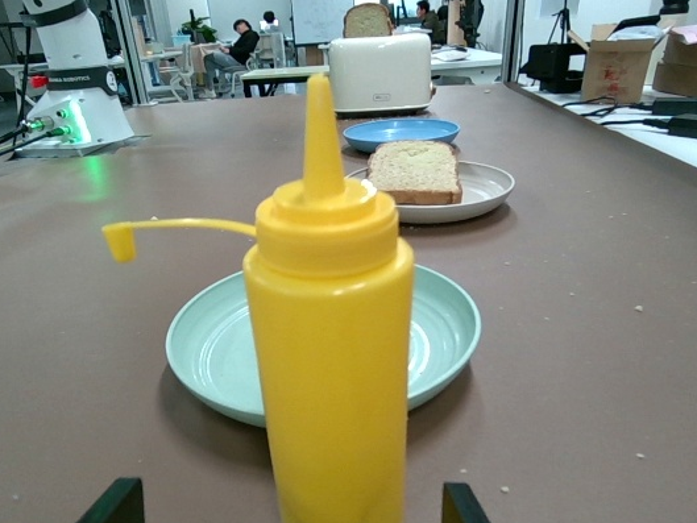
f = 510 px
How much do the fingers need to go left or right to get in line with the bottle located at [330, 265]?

0.010 m to the right.

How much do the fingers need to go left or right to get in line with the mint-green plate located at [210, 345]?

0.067 m to the left.

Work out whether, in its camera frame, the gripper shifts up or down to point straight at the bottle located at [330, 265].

Up.

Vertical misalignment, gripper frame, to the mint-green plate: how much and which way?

0.015 m up.

